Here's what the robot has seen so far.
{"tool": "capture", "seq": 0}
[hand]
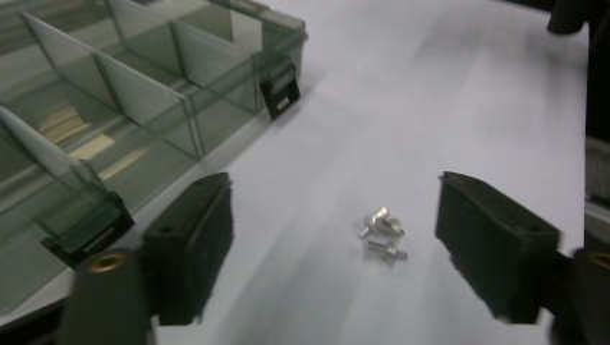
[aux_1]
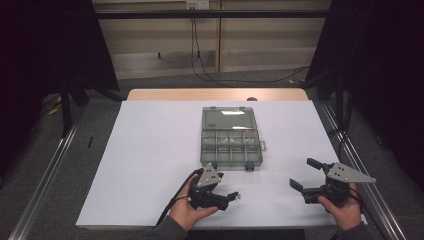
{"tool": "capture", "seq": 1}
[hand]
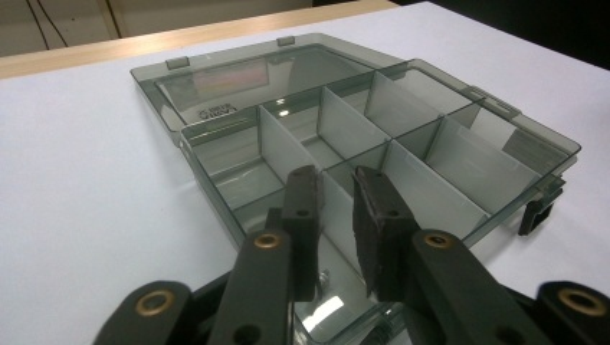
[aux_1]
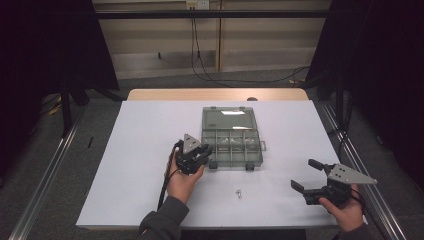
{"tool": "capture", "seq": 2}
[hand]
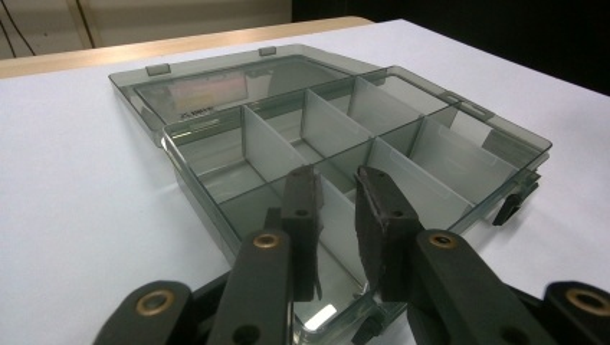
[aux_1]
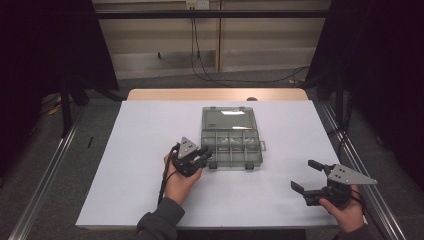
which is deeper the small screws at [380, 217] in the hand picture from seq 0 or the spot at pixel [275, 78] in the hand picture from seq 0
the spot at pixel [275, 78] in the hand picture from seq 0
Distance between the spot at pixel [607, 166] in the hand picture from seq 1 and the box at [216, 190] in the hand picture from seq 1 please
~28.8 cm
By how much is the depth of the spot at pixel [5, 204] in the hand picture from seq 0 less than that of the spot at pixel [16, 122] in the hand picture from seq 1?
8.4 cm
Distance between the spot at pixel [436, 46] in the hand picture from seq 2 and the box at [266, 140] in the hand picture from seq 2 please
~37.8 cm
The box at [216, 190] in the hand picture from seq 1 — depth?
~13.7 cm
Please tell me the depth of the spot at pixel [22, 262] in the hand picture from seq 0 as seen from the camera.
~10.3 cm
